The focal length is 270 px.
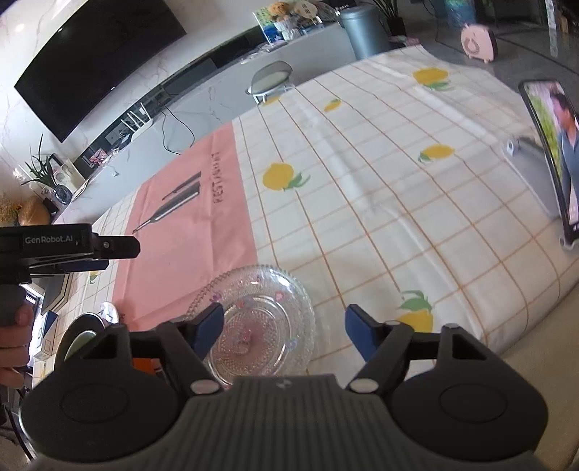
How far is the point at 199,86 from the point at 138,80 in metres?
0.452

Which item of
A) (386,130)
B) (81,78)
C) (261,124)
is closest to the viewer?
(386,130)

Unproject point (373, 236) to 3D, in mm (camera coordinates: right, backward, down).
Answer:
(86, -257, -8)

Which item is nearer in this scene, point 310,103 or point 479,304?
point 479,304

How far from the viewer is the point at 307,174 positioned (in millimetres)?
351

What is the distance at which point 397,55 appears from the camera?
480 millimetres

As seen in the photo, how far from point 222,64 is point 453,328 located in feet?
6.521

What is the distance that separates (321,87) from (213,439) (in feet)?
1.957

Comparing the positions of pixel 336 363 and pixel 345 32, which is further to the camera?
pixel 345 32

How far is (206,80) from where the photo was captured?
149.7 centimetres

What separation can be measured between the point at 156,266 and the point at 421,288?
35.6cm

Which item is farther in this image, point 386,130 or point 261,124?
point 261,124

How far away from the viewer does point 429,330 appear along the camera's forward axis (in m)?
0.185

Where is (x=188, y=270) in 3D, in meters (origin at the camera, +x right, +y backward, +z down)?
(-0.129, -0.343, 0.035)

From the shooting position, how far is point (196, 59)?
4.732 ft

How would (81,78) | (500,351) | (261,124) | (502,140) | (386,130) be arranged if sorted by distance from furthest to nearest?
1. (81,78)
2. (261,124)
3. (386,130)
4. (502,140)
5. (500,351)

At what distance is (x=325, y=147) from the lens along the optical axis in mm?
368

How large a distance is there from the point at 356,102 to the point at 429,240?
0.302 metres

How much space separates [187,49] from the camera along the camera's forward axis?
4.440ft

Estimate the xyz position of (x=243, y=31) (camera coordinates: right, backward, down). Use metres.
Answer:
(-0.279, -1.377, -1.406)

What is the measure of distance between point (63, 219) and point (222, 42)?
5.845ft

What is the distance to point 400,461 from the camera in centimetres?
3.2

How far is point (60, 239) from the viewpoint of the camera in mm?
143
